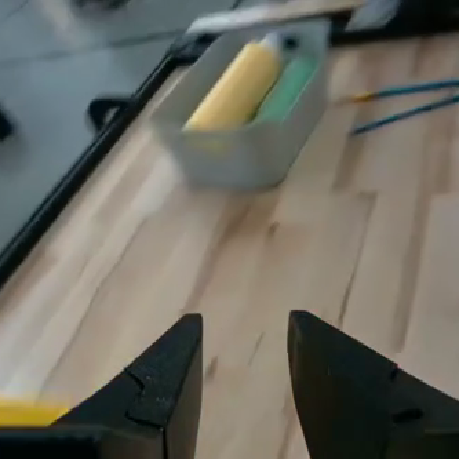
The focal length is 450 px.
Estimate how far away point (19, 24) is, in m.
5.040
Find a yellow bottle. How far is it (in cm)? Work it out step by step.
Pixel: (229, 105)
Endpoints: (221, 74), (260, 104)
Apparent size = sqrt((260 - 221)^2 + (104 - 74)^2) = 49 px
Actual size: about 5.0 cm
Depth = focal length * actual size / apparent size = 450 * 5.0 / 49 = 45.9 cm
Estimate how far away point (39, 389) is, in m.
0.379
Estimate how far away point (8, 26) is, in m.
5.153
